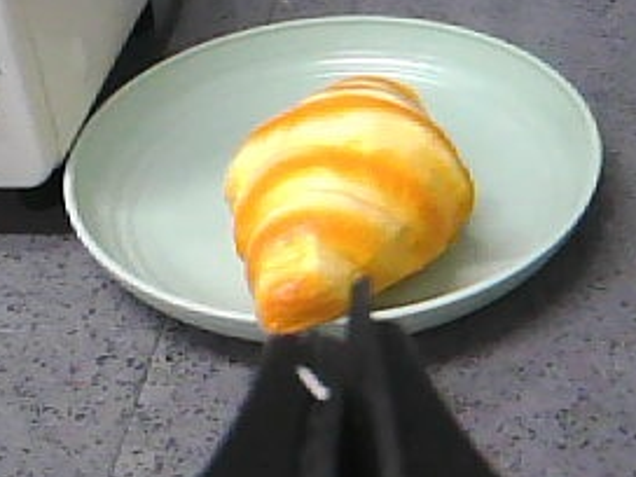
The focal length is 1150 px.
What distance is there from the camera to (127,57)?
0.548m

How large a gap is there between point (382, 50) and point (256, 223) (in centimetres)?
16.4

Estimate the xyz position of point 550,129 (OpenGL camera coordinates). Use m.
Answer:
(0.089, 0.042, -0.439)

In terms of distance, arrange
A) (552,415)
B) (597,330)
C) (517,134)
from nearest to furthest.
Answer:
(552,415)
(597,330)
(517,134)

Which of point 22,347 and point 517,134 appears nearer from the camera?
point 22,347

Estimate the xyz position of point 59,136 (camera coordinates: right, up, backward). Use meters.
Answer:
(-0.095, 0.037, -0.420)

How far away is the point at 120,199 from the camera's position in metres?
0.436

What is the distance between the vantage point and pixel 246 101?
1.589 ft

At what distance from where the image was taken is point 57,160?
42.0cm

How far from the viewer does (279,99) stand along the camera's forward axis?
487mm

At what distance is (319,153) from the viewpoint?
14.25 inches

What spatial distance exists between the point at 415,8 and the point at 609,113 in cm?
12.9

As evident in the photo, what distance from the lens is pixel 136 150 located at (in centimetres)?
45.4

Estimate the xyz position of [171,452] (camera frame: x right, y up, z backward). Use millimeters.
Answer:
(-43, -63, -353)

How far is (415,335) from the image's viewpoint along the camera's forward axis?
38.3 cm

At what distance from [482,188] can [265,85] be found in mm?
113

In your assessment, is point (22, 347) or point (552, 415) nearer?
point (552, 415)

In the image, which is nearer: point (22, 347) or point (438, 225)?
point (438, 225)

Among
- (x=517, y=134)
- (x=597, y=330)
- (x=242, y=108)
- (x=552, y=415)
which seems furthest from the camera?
(x=242, y=108)

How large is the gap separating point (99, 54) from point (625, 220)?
0.702ft

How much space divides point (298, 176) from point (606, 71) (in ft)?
0.666

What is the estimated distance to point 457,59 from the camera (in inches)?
18.92
